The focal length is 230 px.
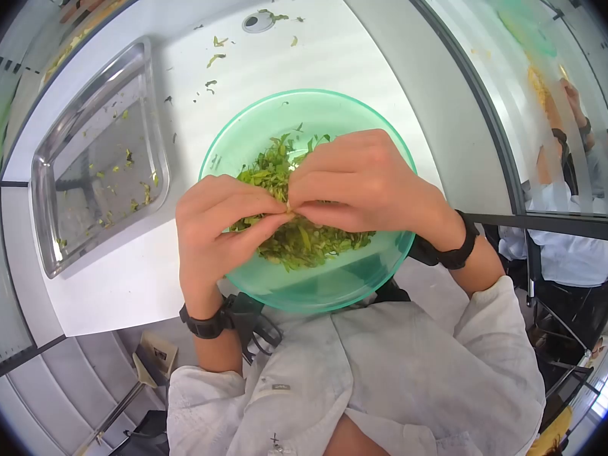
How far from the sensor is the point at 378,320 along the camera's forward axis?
32.1 centimetres

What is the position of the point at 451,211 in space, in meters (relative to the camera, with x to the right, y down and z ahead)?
(0.153, -0.016, 0.206)

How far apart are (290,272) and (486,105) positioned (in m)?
0.296

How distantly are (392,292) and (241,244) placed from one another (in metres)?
0.394

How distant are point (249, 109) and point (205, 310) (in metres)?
0.222

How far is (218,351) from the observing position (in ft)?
0.921

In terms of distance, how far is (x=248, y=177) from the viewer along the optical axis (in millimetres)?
268

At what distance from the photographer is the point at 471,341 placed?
8.26 inches

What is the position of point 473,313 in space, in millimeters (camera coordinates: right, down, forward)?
(224, 114, 232)

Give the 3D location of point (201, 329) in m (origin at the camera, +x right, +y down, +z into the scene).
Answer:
(-0.122, 0.122, 0.241)

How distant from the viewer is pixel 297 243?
0.293 meters

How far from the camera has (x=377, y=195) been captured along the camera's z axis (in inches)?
5.68

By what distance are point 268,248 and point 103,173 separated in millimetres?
351

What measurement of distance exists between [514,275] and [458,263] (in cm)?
70.6

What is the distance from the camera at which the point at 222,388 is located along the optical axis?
251mm

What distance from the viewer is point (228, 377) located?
282mm

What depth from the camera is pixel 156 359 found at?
3.763 ft
